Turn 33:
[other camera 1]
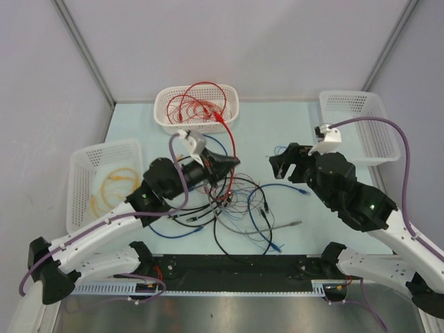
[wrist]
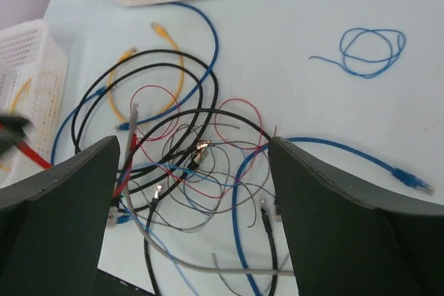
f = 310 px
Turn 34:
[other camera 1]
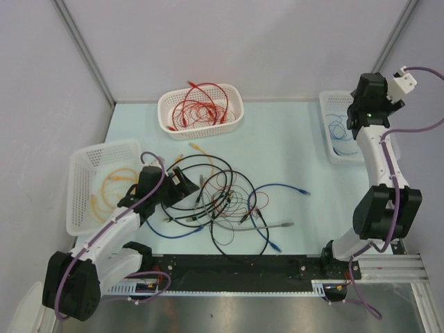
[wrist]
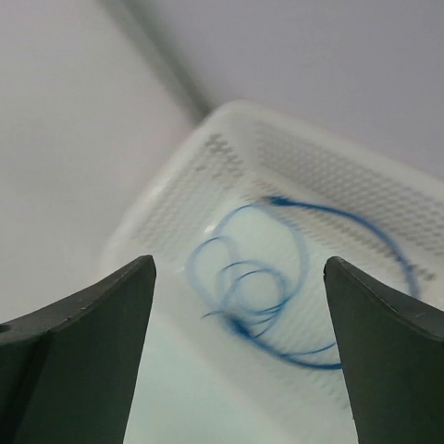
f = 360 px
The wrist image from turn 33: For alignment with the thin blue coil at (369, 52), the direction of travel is right.
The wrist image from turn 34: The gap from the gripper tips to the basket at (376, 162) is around 25 cm.
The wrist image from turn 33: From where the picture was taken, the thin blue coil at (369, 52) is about 44 cm away.
